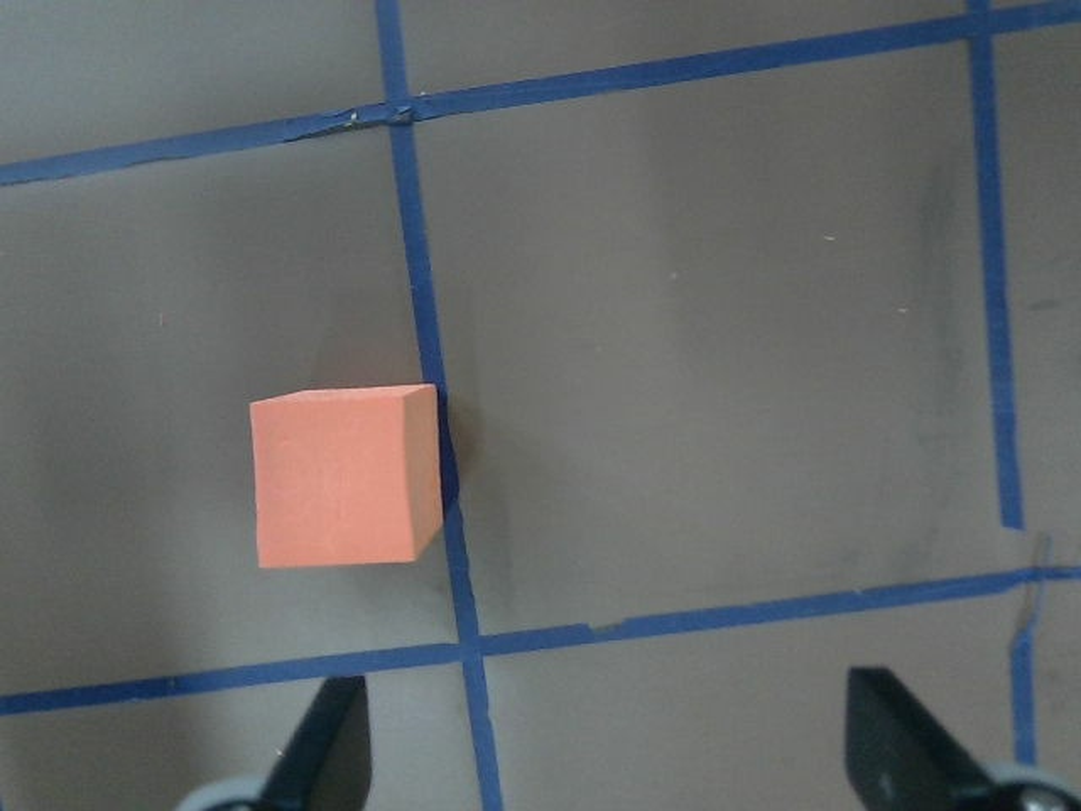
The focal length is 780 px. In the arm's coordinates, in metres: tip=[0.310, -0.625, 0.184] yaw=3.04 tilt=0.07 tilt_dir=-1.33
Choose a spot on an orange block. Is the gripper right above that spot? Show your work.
Orange block: pixel (347, 457)
Where the gripper would land: (586, 524)
Offset right in the image ~ -0.087 m
Offset up in the image ~ 0.037 m
Image right, in the arm's axes = (cos(yaw), sin(yaw)) = (cos(3.04), sin(3.04)) = (-0.995, 0.101)
Image up, in the arm's axes = (-sin(yaw), cos(yaw)) = (-0.101, -0.995)
Move = offset right * image right + offset up * image up = -0.087 * (-0.995, 0.101) + 0.037 * (-0.101, -0.995) = (0.083, -0.046) m
Goal = tip + move = (0.310, -0.625) + (0.083, -0.046) = (0.393, -0.671) m
Length of the move = sqrt(0.083**2 + (-0.046)**2) = 0.095 m
Lined up (within 0.02 m)? 0.095 >= 0.02, so no
